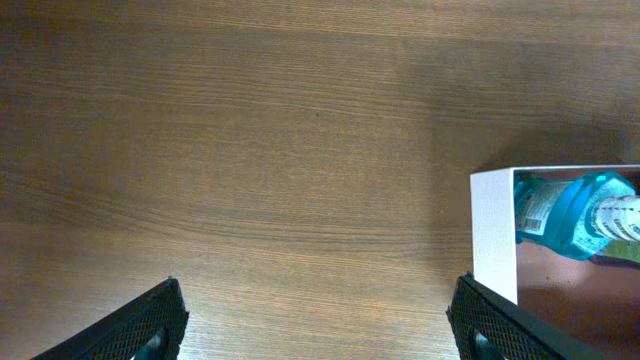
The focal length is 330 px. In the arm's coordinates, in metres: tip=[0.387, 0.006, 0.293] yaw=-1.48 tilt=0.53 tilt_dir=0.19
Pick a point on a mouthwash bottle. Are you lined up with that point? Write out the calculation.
Mouthwash bottle: at (576, 214)
Going straight down, the gripper lands at: (336, 227)
Offset right in the image ≈ 0.197 m
Offset up in the image ≈ 0.020 m
Image right, in the arm's axes = (cos(yaw), sin(yaw)) = (cos(-1.48), sin(-1.48)) = (0.091, -0.996)
Image up, in the arm's axes = (-sin(yaw), cos(yaw)) = (0.996, 0.091)
Move = offset right × image right + offset up × image up = 0.197 × (0.091, -0.996) + 0.020 × (0.996, 0.091) = (0.038, -0.194) m
New position = tip + move = (0.387, 0.006) + (0.038, -0.194) = (0.425, -0.188) m
Length of the move = √(0.038² + (-0.194)²) = 0.198 m
Lined up (within 0.02 m)? 0.198 ≥ 0.02, so no
